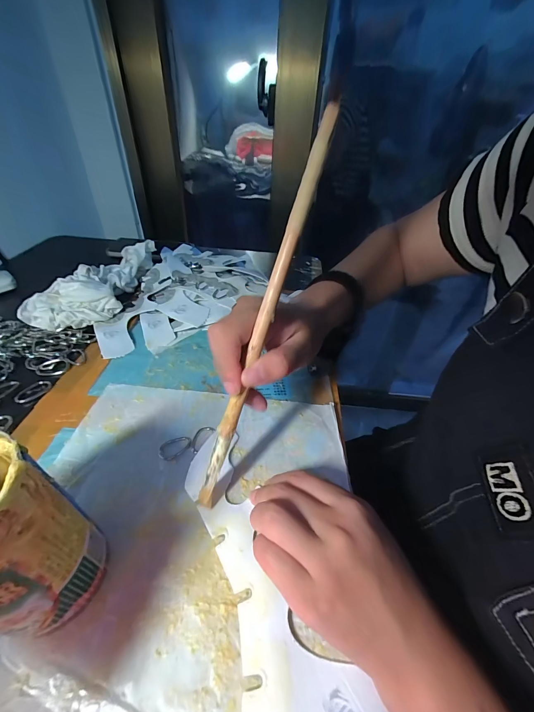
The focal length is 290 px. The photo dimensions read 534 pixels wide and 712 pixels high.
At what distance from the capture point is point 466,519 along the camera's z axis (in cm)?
18.7

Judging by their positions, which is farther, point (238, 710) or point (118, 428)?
point (118, 428)

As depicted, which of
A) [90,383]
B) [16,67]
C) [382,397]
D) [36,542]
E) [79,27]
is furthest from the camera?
[382,397]

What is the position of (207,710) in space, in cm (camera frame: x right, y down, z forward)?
(-3.2, 18.9, 15.7)

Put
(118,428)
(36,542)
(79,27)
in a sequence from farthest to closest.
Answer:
1. (79,27)
2. (118,428)
3. (36,542)

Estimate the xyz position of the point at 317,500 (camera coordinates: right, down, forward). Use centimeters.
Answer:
(3.2, 9.1, 18.4)

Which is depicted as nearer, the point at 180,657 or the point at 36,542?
the point at 36,542

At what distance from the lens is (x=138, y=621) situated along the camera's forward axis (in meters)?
0.18

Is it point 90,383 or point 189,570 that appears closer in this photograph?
point 189,570

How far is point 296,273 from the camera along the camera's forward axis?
576 millimetres

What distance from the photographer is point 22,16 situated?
0.59 m

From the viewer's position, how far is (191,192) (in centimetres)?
94.3

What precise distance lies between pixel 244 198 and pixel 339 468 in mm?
1057

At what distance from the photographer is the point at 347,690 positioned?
162 mm

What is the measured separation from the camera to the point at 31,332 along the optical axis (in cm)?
36.4

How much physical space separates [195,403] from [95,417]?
0.10 meters

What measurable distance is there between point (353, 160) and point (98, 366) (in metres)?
1.33

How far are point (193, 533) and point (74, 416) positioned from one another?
0.17 meters

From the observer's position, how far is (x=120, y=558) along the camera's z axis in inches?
8.05

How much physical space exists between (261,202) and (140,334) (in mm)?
941

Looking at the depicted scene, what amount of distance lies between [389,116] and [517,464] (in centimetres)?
155.9

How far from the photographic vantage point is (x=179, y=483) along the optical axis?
24.4 centimetres

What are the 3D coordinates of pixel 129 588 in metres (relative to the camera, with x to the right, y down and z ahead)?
(-0.090, 0.153, 0.193)
